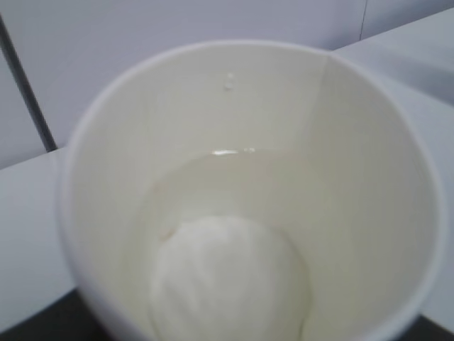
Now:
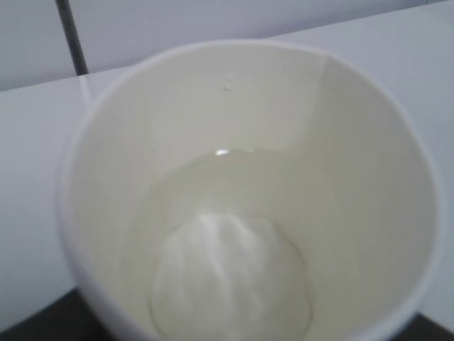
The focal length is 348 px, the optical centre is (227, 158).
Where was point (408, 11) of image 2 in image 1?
[342, 51]
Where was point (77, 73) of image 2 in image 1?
[47, 149]
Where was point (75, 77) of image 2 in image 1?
[45, 153]
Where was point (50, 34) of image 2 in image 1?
[19, 121]
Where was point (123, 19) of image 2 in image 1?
[85, 98]
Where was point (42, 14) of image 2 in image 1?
[10, 106]
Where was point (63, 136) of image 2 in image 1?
[39, 216]
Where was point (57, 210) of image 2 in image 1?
[39, 292]
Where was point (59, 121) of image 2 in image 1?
[34, 201]
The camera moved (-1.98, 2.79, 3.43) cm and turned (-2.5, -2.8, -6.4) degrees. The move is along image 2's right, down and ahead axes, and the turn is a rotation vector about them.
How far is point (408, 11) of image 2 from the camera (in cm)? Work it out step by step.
Same point in image 1: (342, 51)
Lens distortion: small
Without the rotation = (342, 51) rotated by (2.5, 2.8, 6.4) degrees = (375, 47)
Parallax in y = 47 - 11 = 36 px
Pixels from centre = 47 - 158 = -111 px
Depth = (focal length * move down - pixels from centre * move ahead) / parallax = (348 * 2.79 - (-111) * 3.43) / 36 = (970.92 - (-380.73)) / 36 = 1351.65 / 36 = 37.5 cm
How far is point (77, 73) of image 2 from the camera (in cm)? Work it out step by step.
Same point in image 1: (47, 149)
Lens distortion: small
Without the rotation = (47, 149) rotated by (2.5, 2.8, 6.4) degrees = (70, 116)
Parallax in y = 116 - 73 = 43 px
Pixels from centre = 116 - 158 = -42 px
Depth = (focal length * move down - pixels from centre * move ahead) / parallax = (348 * 2.79 - (-42) * 3.43) / 43 = (970.92 - (-144.06)) / 43 = 1114.98 / 43 = 25.9 cm
